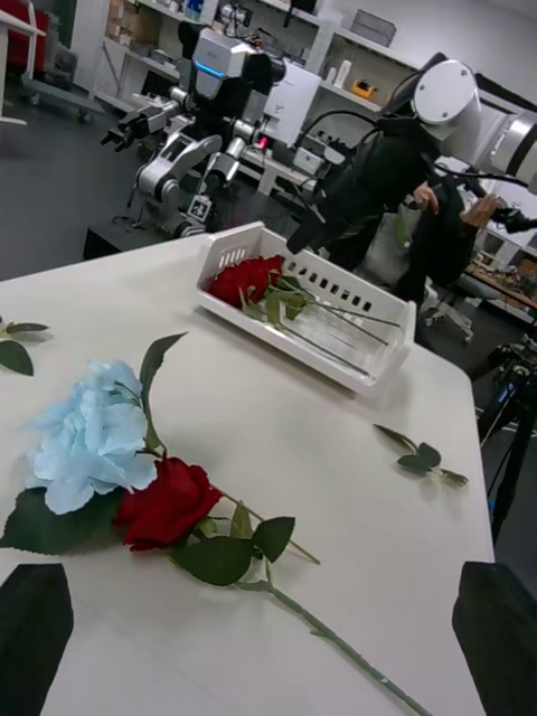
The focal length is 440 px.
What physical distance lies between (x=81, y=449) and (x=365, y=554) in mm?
305

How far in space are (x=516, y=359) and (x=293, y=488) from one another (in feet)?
3.16

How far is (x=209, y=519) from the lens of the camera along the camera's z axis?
39.7cm

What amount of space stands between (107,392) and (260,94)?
2.05 m

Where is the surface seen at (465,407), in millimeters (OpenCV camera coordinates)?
(391, 97, 855)

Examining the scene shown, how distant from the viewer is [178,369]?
588 mm

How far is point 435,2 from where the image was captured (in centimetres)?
464.8

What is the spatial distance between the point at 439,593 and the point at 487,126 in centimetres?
53.2

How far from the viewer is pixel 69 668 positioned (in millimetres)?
276

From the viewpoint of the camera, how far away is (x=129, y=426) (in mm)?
324

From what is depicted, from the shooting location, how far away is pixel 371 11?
15.840 ft

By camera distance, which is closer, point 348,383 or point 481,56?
point 348,383

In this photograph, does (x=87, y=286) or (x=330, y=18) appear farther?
(x=330, y=18)

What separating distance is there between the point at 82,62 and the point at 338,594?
7.34 metres

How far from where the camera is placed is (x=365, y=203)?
55.6 centimetres

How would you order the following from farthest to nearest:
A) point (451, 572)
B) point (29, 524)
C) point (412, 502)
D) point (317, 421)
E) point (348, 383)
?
point (348, 383) > point (317, 421) > point (412, 502) > point (451, 572) > point (29, 524)

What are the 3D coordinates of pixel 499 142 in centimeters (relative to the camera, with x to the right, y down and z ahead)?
(27.6, -25.6, 51.4)

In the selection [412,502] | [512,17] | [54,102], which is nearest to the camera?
[412,502]

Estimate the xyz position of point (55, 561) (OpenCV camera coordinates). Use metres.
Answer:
(-0.158, 0.153, 0.326)

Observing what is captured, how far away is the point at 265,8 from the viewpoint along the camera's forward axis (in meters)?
5.04

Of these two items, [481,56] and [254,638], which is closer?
[254,638]

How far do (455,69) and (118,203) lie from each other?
327.8 centimetres

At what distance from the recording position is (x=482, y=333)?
428.5cm
